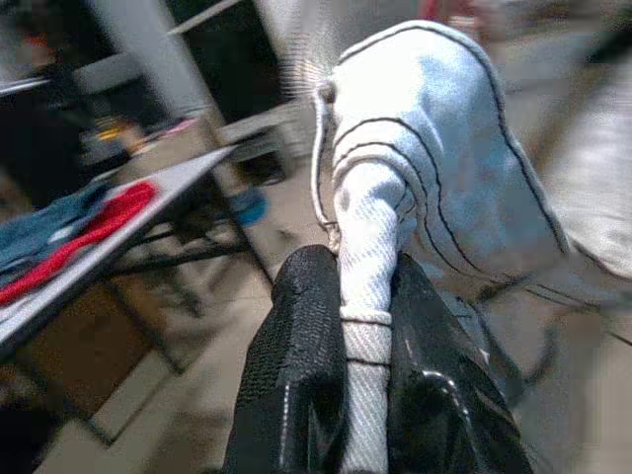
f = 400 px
how far away is the cloth at [371, 295] from the camera in this shot

67 mm

Determine the additional camera distance of the point at [159, 186] over the point at [351, 378].

793 mm

distance from camera to the point at [401, 199]?

79 mm

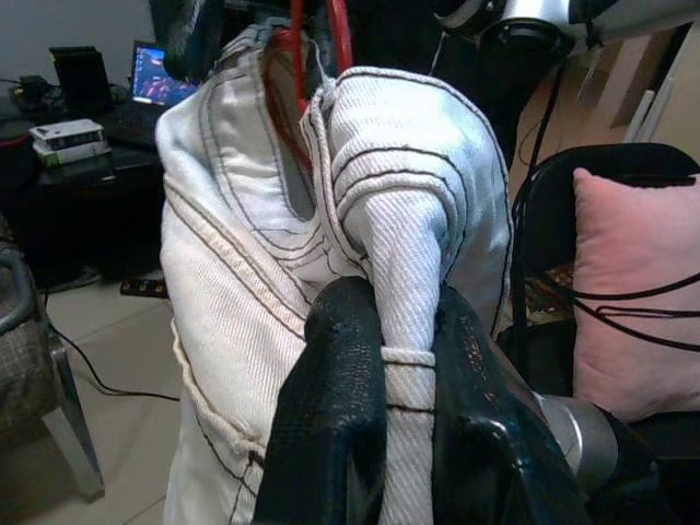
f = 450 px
how far away is the waistband at [408, 273] from the camera in this shot

71 mm

Determine the additional camera distance of the point at [84, 427] over the point at [466, 214].

881 mm

distance from camera to the point at [585, 244]?

661 mm

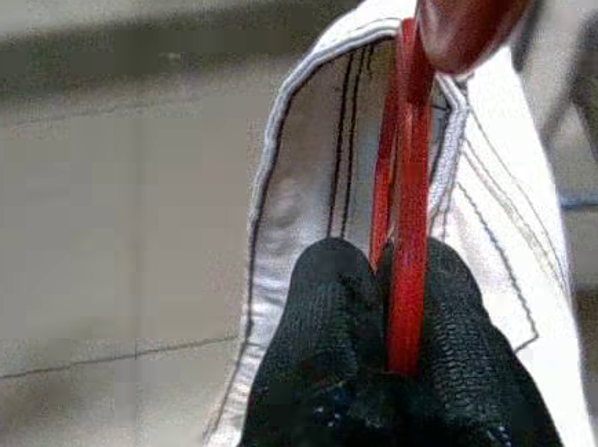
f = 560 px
how far away is the point at [518, 19] from the camera in this shot

61 mm

Determine the additional camera distance of the point at [127, 356] over the point at [306, 307].

815 mm

distance from camera to the point at [137, 260]?

959 mm

